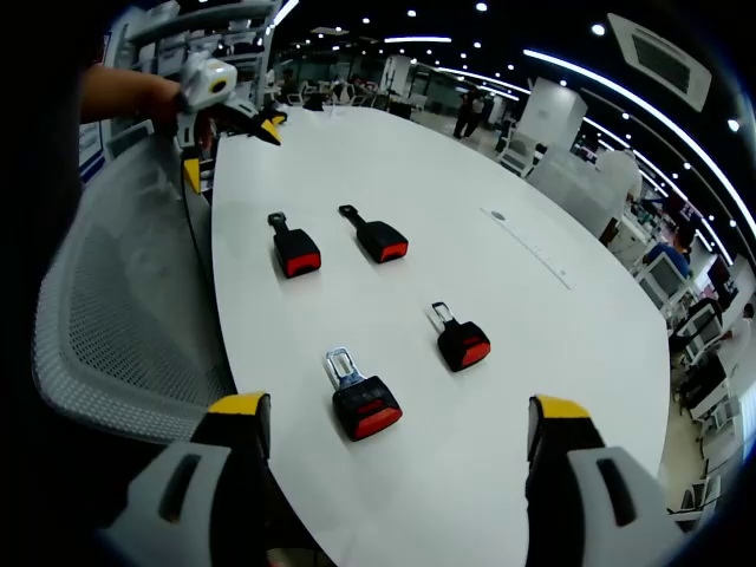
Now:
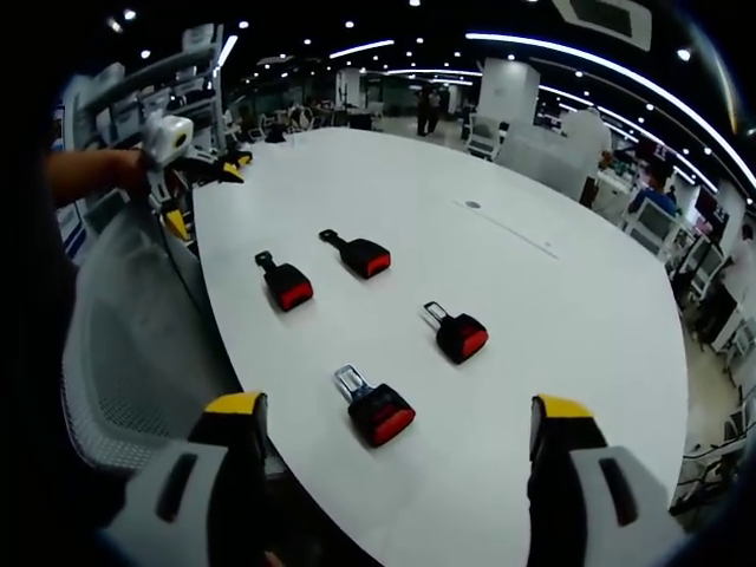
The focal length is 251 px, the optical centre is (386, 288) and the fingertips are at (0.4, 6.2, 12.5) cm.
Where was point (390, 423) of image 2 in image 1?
[375, 419]
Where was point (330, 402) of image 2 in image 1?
[315, 385]
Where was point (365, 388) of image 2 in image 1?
[355, 376]
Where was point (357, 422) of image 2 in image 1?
[340, 411]
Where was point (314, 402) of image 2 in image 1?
[298, 383]
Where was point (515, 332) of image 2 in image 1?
[516, 350]
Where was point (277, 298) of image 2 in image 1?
[282, 262]
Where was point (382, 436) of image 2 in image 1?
[364, 431]
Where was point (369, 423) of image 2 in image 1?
[352, 415]
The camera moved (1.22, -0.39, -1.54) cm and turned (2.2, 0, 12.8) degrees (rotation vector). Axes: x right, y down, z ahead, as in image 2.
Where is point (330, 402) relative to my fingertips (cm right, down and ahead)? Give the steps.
Same point in image 1: (315, 385)
Lens distortion: small
With the camera's turn undone = (315, 385) rotated by (-2.2, 0, -12.8) degrees = (339, 410)
Parallax in x = 339 - 330 = 9 px, too small to triangulate
Estimated depth ≈ 22.9 cm
Right of the camera ≈ -5.6 cm
Down from the camera ≈ 11.4 cm
From the fingertips = (right, down, depth) - fingertips = (-5.6, 11.4, 22.9) - (0.4, 6.2, 12.5) = (-6.0, 5.2, 10.4) cm
Between the fingers? no
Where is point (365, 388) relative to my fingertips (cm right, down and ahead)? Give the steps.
Same point in image 1: (355, 376)
Lens distortion: too large to triangulate
Estimated depth ≈ 23.7 cm
Right of the camera ≈ -2.1 cm
Down from the camera ≈ 9.9 cm
From the fingertips = (right, down, depth) - fingertips = (-2.1, 9.9, 23.7) - (0.4, 6.2, 12.5) = (-2.5, 3.7, 11.2) cm
Between the fingers? no
